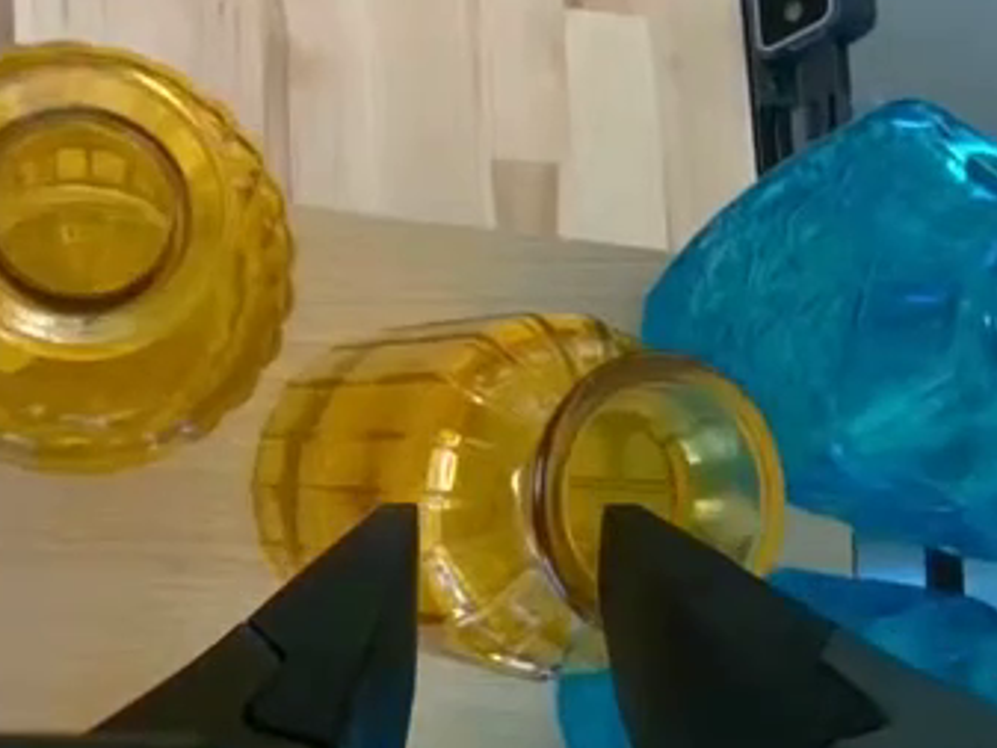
If a tag for the gripper must sit beside it facing away from the blue vase @ (977,326), should it go on the gripper's right or left side?
[A] left
[B] right

[A]

Going left to right through the image, is the blue vase @ (977,326) the first of the round yellow vase @ (63,252) and the blue vase @ (977,326) you would count?
[A] yes
[B] no

[B]

If the gripper pulled the round yellow vase @ (63,252) sideways toward itself, which way would the round yellow vase @ (63,252) slide, left or right, from the camera's view?
[A] right
[B] left

[A]

Once the picture is rotated 180 degrees, which would have the smaller top-origin y pixel value, the blue vase @ (977,326) or the ribbed yellow bottle @ (501,498)?
[A] the ribbed yellow bottle
[B] the blue vase

[A]

